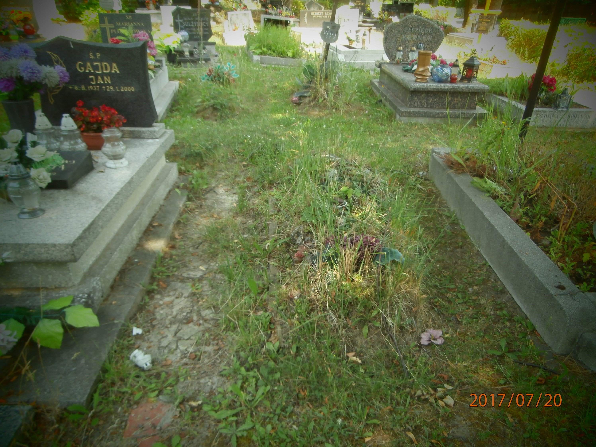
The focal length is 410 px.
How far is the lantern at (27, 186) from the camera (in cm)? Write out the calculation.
Endpoints: (11, 163), (35, 217)
Real size: about 27.0 cm
Size in pixels = sqrt((35 - 11)^2 + (217 - 163)^2) = 59 px
Distance from the camera = focal length * real size / size in pixels = 410 * 27.0 / 59 = 187.6 cm
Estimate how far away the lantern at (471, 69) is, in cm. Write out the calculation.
Endpoints: (473, 56), (468, 82)
Real size: about 30.3 cm
Size in pixels = sqrt((473 - 468)^2 + (82 - 56)^2) = 26 px
Distance from the camera = focal length * real size / size in pixels = 410 * 30.3 / 26 = 477.8 cm
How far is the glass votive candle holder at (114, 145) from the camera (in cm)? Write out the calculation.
Endpoints: (109, 127), (117, 168)
Real size: about 22.9 cm
Size in pixels = sqrt((117 - 109)^2 + (168 - 127)^2) = 42 px
Distance from the camera = focal length * real size / size in pixels = 410 * 22.9 / 42 = 223.5 cm
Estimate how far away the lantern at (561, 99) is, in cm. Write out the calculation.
Endpoints: (566, 87), (560, 110)
Real size: about 24.8 cm
Size in pixels = sqrt((566 - 560)^2 + (110 - 87)^2) = 24 px
Distance from the camera = focal length * real size / size in pixels = 410 * 24.8 / 24 = 423.7 cm
